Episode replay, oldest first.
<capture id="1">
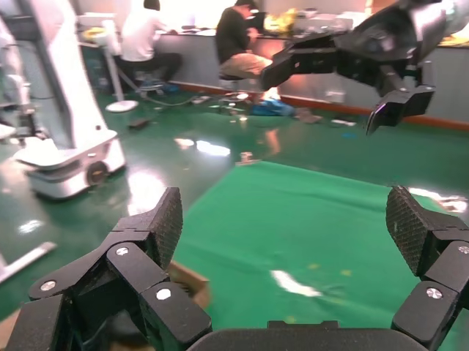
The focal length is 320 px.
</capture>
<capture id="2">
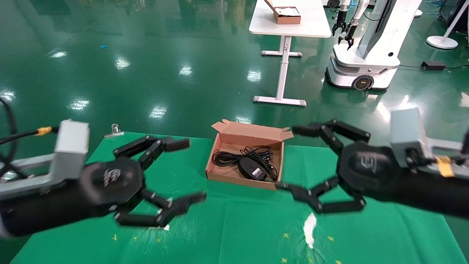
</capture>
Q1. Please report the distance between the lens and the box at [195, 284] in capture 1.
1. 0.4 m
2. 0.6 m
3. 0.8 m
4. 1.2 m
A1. 2. 0.6 m

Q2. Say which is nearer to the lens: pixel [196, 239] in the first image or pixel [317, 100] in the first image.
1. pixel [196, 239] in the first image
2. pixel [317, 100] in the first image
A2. 1. pixel [196, 239] in the first image

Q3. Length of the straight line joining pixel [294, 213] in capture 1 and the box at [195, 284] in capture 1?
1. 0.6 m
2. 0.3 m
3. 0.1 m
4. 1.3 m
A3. 2. 0.3 m

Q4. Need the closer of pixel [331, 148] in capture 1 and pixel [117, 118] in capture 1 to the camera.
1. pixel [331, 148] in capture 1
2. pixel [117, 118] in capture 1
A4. 1. pixel [331, 148] in capture 1

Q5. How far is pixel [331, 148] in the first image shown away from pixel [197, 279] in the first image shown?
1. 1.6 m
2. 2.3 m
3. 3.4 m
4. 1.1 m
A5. 2. 2.3 m

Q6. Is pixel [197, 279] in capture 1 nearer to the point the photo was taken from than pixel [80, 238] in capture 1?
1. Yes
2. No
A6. 1. Yes

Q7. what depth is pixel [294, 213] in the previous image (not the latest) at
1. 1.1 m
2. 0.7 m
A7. 2. 0.7 m

